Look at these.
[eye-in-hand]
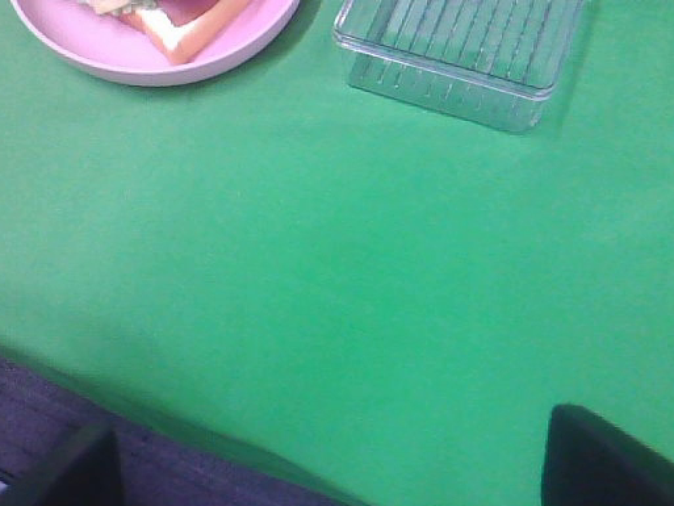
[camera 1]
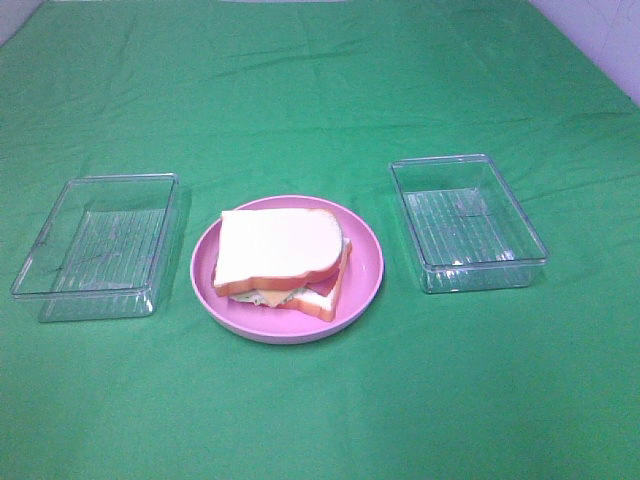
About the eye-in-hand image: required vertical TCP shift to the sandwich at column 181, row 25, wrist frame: Up: 81 mm.
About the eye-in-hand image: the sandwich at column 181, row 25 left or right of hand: Left.
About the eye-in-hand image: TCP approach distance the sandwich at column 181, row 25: 354 mm.
